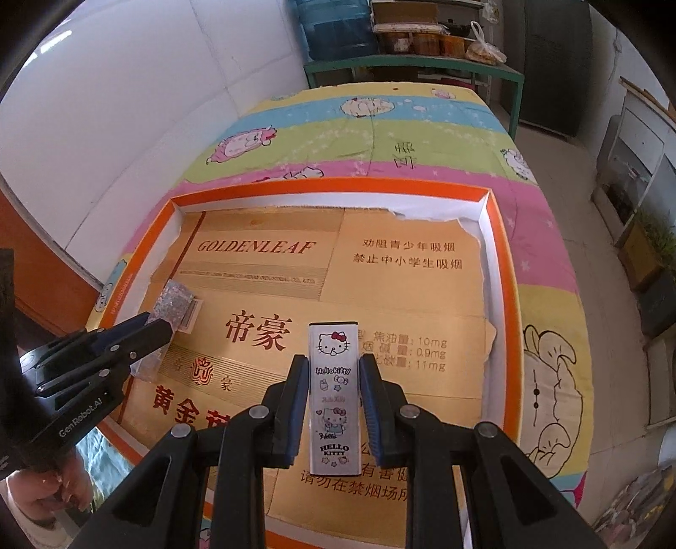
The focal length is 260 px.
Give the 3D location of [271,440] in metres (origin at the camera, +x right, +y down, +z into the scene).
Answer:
(-0.020, 0.045, 0.069)

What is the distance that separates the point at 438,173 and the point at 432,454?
0.236 meters

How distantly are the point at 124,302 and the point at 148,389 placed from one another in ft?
0.293

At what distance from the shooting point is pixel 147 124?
0.252m

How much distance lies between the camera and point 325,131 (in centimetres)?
29.7

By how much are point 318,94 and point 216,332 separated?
1.656ft

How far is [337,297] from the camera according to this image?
162mm

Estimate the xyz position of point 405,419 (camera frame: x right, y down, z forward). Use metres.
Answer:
(0.022, 0.040, 0.073)

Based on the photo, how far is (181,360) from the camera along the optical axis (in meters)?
0.161

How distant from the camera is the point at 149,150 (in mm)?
275

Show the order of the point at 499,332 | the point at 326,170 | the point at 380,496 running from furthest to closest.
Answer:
the point at 326,170
the point at 499,332
the point at 380,496

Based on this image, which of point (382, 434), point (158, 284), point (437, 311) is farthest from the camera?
point (158, 284)

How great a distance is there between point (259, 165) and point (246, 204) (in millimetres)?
97

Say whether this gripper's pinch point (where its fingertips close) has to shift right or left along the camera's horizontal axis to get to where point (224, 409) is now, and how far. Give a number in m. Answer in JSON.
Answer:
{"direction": "left", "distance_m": 0.069}

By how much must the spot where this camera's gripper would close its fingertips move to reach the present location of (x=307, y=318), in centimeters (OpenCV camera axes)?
(-1.8, -2.2, 3.0)

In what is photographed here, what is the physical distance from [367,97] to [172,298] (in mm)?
441

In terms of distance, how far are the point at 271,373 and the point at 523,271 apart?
18.4 centimetres

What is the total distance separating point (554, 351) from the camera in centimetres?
11.8

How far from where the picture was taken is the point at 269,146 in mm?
303

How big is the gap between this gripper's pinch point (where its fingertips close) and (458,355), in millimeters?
67

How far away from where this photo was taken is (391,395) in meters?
0.090

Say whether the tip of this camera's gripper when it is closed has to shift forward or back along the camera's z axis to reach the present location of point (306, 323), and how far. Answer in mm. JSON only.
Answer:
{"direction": "forward", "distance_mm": 28}

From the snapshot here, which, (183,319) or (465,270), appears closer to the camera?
(465,270)

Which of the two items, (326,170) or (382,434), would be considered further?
(326,170)

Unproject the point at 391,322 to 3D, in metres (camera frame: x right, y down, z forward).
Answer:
(0.033, 0.016, 0.147)

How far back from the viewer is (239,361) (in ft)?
0.500

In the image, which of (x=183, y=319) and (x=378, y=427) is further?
(x=183, y=319)
